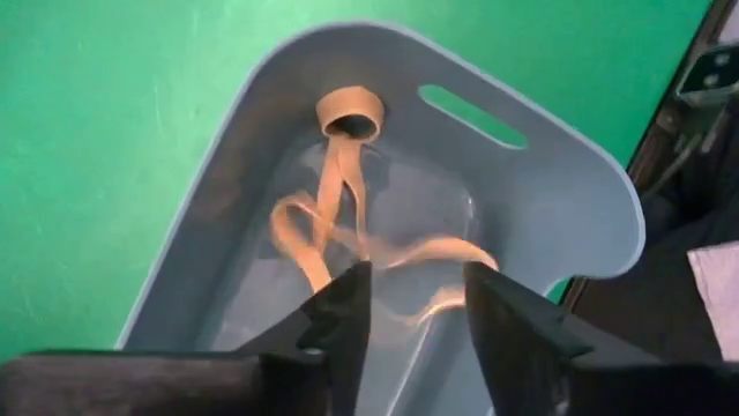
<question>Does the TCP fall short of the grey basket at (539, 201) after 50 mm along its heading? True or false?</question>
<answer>True.</answer>
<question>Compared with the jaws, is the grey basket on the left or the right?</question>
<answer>Hmm, right.</answer>
